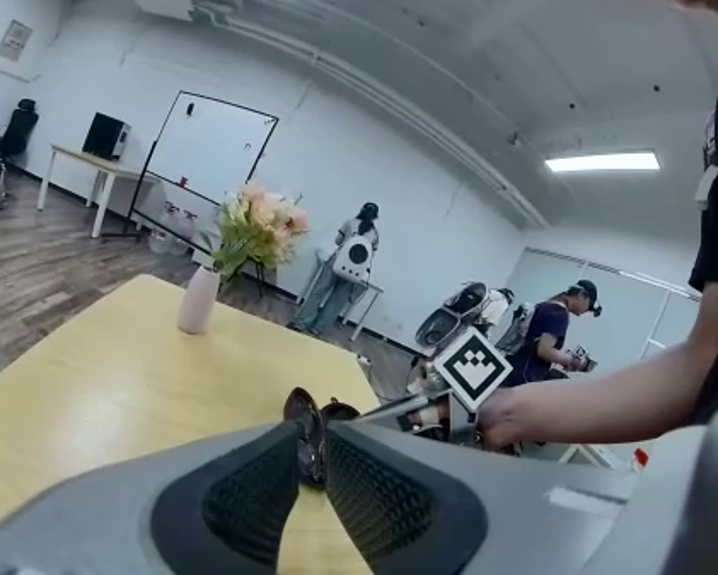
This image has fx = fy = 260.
| the surface at (473, 243) to the surface at (331, 239) dist | 2.37 m |
| the surface at (133, 309) → the surface at (405, 376) length | 3.32 m |
| distant one of the surface at (191, 108), the surface at (331, 239) | the surface at (331, 239) |
| the surface at (405, 376) distance from viewpoint | 3.32 m |
| farthest of the surface at (84, 273) and the surface at (133, 309) | the surface at (84, 273) |
